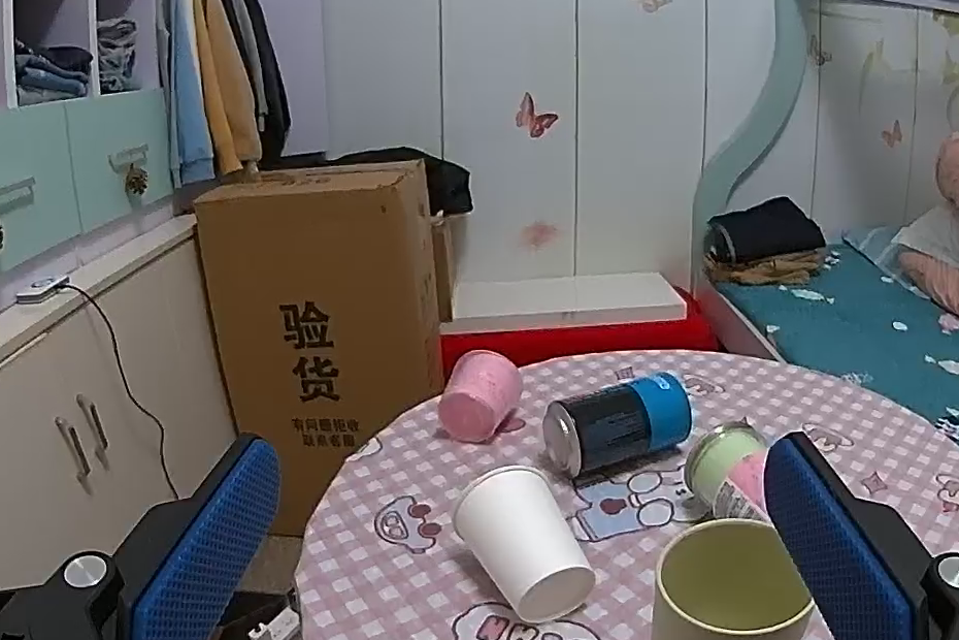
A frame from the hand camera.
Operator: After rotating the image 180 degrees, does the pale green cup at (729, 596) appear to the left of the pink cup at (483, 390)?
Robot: yes
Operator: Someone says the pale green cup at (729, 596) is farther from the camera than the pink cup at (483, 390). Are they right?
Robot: no
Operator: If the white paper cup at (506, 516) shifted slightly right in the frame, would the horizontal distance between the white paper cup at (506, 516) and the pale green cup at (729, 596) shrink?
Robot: yes
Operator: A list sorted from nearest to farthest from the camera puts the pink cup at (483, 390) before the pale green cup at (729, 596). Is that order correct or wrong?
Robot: wrong
